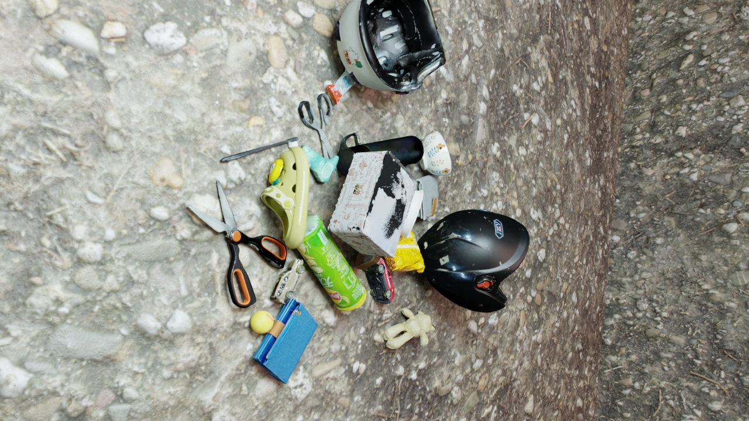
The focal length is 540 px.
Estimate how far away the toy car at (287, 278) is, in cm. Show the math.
Edges: (298, 258), (278, 303)
Actual span parallel to the image plane: about 9.1 cm
Span in pixels = sqrt((298 - 278)^2 + (303 - 258)^2) = 49 px
Distance from the camera = focal length * actual span / span in pixels = 540 * 9.1 / 49 = 100.3 cm
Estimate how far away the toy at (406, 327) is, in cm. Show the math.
Edges: (386, 329), (434, 329)
Actual span parallel to the image plane: about 11.8 cm
Span in pixels = 434 - 386 = 48 px
Distance from the camera = focal length * actual span / span in pixels = 540 * 11.8 / 48 = 132.8 cm
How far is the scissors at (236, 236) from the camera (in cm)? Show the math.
Edges: (218, 180), (246, 307)
Actual span parallel to the image plane: about 22.7 cm
Span in pixels = sqrt((246 - 218)^2 + (307 - 180)^2) = 130 px
Distance from the camera = focal length * actual span / span in pixels = 540 * 22.7 / 130 = 94.3 cm
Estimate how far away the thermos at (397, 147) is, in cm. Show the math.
Edges: (337, 155), (422, 143)
Actual span parallel to the image plane: about 18.9 cm
Span in pixels = sqrt((422 - 337)^2 + (155 - 143)^2) = 86 px
Distance from the camera = focal length * actual span / span in pixels = 540 * 18.9 / 86 = 118.7 cm
